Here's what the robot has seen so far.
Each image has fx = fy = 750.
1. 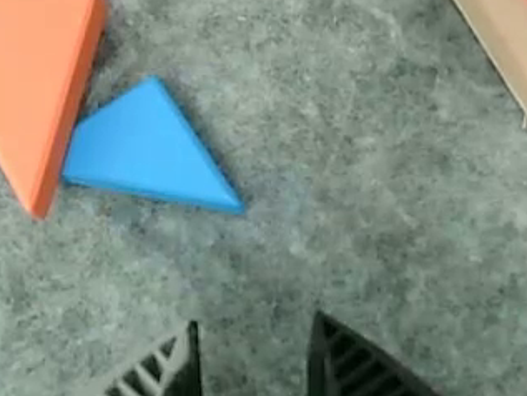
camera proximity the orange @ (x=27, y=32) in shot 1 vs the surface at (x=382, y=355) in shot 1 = surface at (x=382, y=355) in shot 1
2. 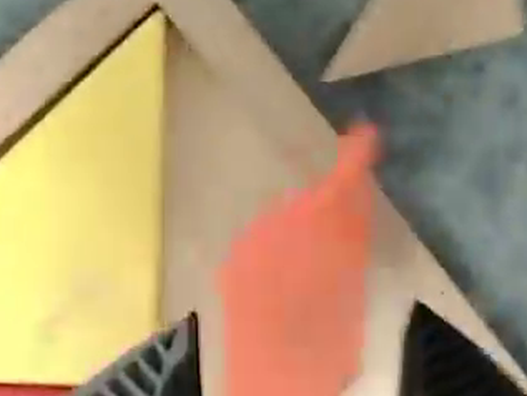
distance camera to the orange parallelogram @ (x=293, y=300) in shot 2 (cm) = 13.7
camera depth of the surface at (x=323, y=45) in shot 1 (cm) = 16.6
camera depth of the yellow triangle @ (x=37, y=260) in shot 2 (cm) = 13.3
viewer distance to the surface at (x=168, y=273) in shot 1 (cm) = 15.3
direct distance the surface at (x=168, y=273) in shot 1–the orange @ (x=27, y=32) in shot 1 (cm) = 5.5
